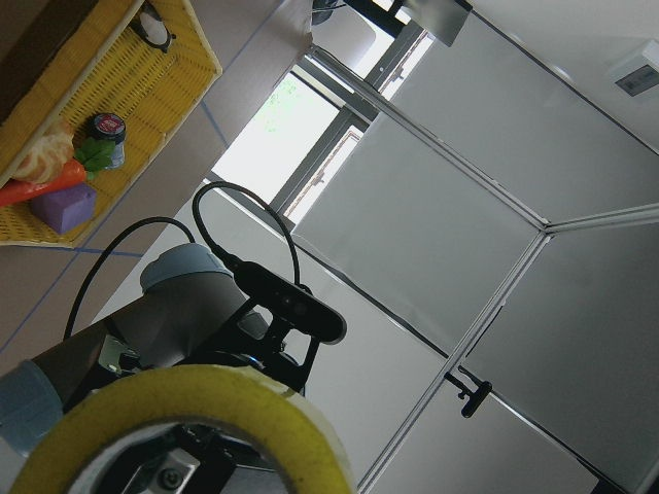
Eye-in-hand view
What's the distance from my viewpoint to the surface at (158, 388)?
14.5 cm.
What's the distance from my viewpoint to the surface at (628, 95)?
259.5 cm.
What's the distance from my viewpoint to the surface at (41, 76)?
55.3 cm.
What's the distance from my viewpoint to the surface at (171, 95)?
79.2 cm.
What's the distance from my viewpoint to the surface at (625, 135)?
287.3 cm.
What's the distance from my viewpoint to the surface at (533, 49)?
278.6 cm.
